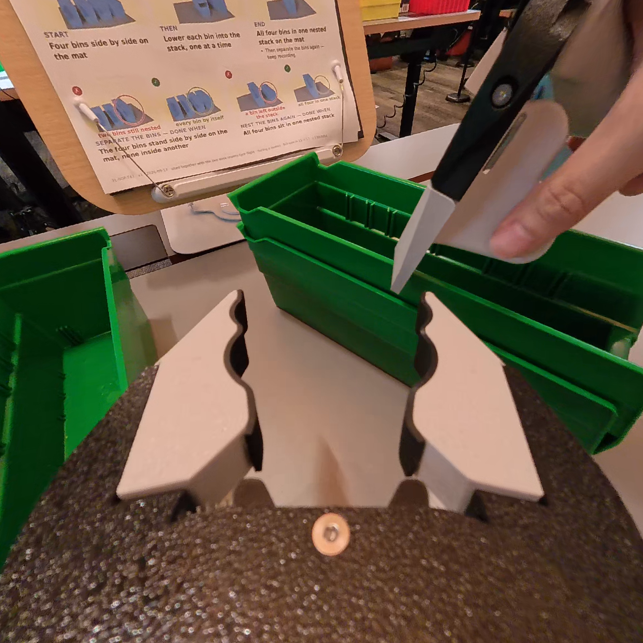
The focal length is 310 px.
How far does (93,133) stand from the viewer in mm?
284

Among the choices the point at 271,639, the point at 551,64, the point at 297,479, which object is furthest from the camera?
the point at 297,479

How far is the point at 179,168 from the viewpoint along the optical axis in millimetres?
310

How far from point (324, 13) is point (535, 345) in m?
0.40

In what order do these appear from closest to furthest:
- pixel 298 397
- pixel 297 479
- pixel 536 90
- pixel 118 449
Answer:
pixel 118 449 → pixel 536 90 → pixel 297 479 → pixel 298 397

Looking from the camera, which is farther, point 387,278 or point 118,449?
point 387,278

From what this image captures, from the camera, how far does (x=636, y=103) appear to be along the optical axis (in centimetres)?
9.3

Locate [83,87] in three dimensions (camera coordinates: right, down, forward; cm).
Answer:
(-20.4, -20.1, 27.5)

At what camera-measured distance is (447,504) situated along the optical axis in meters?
0.07

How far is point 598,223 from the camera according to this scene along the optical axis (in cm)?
41.5

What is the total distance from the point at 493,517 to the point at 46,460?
0.29 meters

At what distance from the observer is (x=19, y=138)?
1.801 ft

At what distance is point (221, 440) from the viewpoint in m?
0.07

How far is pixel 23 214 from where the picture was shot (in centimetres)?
123.1

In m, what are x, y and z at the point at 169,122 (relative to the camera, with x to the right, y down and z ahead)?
(-0.145, -0.190, 0.302)

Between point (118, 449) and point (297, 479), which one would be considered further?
point (297, 479)

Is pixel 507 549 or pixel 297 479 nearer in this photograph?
pixel 507 549

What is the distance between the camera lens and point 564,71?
109 millimetres

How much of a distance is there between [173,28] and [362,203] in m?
0.23

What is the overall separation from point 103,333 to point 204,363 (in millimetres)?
304

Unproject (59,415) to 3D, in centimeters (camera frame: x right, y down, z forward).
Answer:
(-21.6, 7.9, 26.3)

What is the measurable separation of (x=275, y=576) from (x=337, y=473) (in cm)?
19.6

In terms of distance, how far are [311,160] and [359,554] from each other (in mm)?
308
